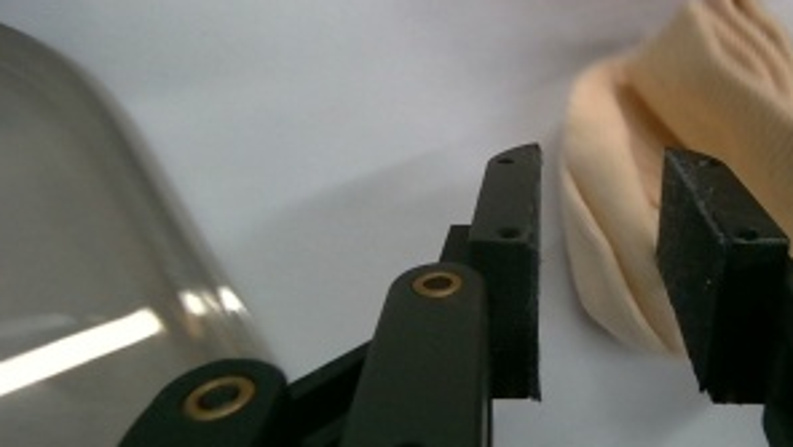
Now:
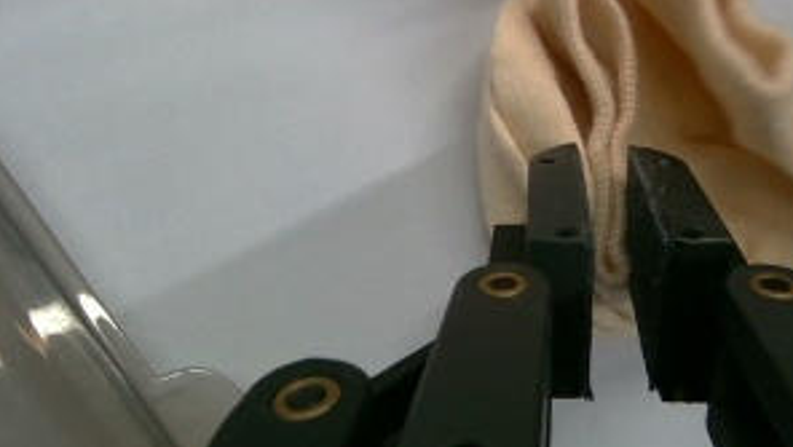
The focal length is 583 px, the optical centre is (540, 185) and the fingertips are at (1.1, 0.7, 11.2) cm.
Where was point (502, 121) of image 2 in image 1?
[573, 183]
